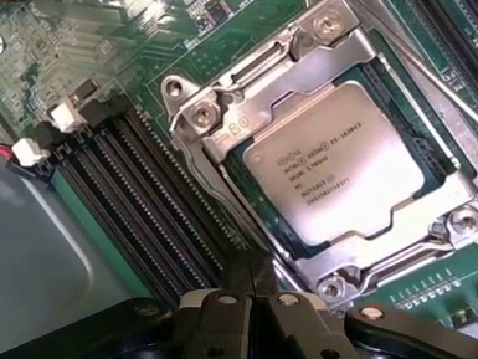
**Question:** Is the shiny square cpu over 4 inches wide? (Y/N)
**Answer:** N.

**Question:** Identify the direction, left or right, in which the shiny square cpu must move to be horizontally centred in the picture.
**Answer:** Left.

